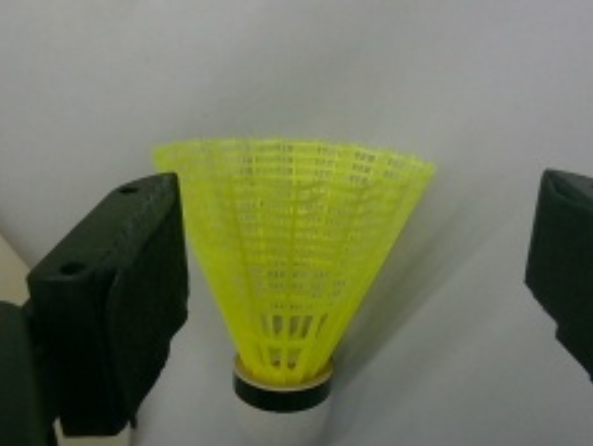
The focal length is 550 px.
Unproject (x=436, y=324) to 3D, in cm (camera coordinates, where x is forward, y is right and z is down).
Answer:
(15.3, 4.0, 2.9)

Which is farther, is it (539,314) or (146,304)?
(539,314)

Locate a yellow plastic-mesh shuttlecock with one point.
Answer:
[293,259]

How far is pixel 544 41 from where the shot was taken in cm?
14.9

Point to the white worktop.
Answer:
(544, 53)

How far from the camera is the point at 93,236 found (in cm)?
8.5

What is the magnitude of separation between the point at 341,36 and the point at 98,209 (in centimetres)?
9.6

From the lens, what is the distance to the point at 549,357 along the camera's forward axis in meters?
0.147

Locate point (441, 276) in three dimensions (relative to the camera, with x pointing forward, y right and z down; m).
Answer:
(0.153, 0.041, 0.015)

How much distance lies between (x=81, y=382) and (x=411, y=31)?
0.128m

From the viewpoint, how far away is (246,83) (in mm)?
165

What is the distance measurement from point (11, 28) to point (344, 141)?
11.6cm

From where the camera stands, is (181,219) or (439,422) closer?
(181,219)

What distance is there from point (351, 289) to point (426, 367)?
0.040m

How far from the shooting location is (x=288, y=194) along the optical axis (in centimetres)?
11.9

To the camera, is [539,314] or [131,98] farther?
[131,98]

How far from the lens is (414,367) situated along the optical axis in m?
0.153

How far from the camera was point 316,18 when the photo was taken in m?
0.162

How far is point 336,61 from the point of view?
6.31 inches
